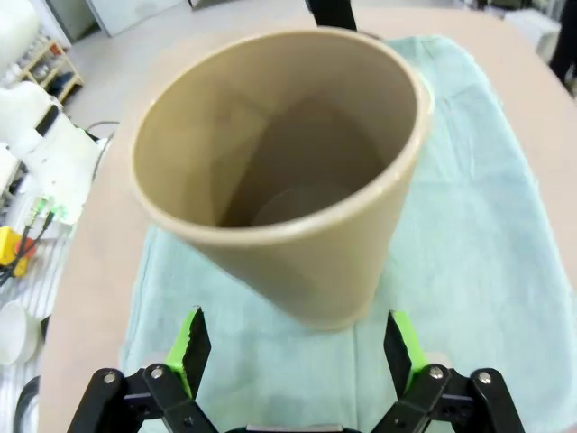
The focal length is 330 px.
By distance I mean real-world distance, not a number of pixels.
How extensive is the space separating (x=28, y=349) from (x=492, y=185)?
641 mm

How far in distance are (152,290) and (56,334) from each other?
139 millimetres

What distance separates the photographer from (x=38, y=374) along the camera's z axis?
1.237 ft

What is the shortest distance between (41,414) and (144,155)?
0.310 metres

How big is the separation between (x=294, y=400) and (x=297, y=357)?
0.027 m

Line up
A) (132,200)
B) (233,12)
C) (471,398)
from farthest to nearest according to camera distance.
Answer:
(233,12) > (132,200) > (471,398)

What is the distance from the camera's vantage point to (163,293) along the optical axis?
226mm

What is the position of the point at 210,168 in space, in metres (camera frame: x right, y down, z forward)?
(-0.032, -0.022, 0.125)

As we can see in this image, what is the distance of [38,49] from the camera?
1.896 meters

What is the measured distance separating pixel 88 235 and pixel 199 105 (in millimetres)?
270

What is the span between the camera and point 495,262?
193mm

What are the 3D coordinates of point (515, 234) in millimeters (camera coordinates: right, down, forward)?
(159, 8, 197)

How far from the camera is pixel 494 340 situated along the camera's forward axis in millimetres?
167

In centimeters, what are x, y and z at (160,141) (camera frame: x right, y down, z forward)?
(-4.4, -2.7, 10.0)

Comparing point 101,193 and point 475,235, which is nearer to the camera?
point 475,235

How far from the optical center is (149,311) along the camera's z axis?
0.732ft

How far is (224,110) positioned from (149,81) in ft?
1.346

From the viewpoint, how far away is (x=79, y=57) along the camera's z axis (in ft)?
9.745

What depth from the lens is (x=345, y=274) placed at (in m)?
0.098

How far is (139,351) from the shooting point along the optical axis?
21.2 cm

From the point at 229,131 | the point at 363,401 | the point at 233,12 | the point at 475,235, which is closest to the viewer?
the point at 229,131

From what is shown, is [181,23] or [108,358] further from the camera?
[181,23]

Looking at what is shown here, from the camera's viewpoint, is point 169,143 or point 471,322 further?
point 471,322
